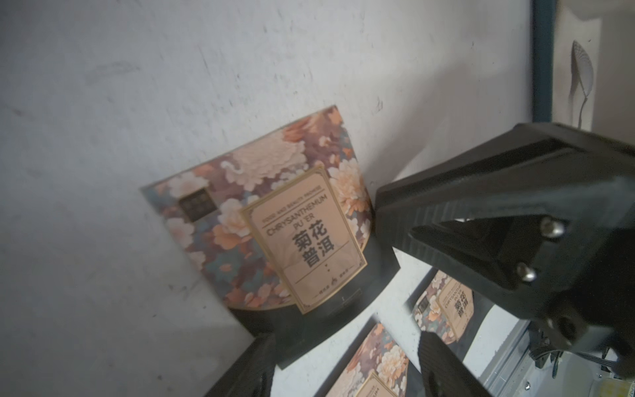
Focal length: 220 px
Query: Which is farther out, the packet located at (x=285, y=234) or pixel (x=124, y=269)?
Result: The more distant is the packet located at (x=285, y=234).
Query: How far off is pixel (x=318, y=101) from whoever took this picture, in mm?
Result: About 97 millimetres from the camera.
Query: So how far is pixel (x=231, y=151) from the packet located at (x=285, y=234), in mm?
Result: About 38 millimetres, straight-line.
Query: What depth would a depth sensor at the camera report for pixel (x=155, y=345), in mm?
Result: It's 78 millimetres away.
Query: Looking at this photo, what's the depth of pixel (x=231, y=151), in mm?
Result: That's 82 millimetres.
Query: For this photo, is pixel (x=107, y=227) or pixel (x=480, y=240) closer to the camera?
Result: It looks like pixel (x=107, y=227) is nearer.
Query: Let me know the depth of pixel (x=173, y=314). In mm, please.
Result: Depth: 79 millimetres.
